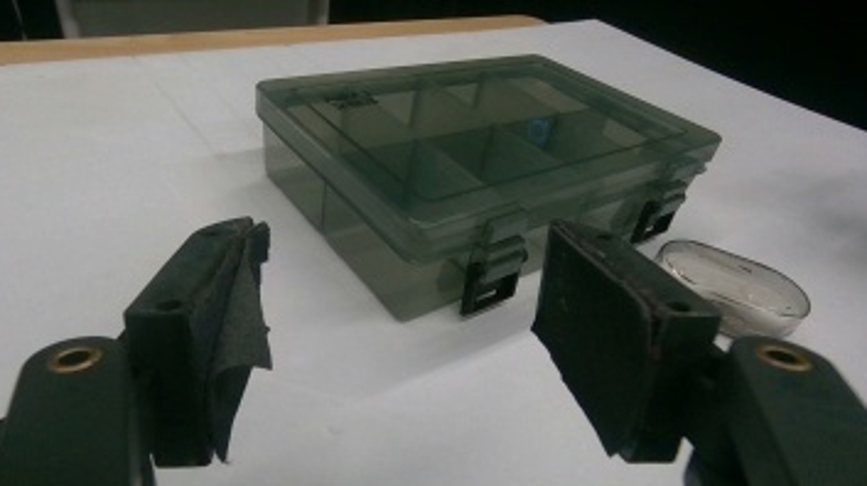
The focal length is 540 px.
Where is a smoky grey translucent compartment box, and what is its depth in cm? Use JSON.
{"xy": [433, 158], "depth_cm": 22.9}
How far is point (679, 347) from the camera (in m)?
0.077
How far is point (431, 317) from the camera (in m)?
0.215
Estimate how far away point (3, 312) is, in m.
0.188
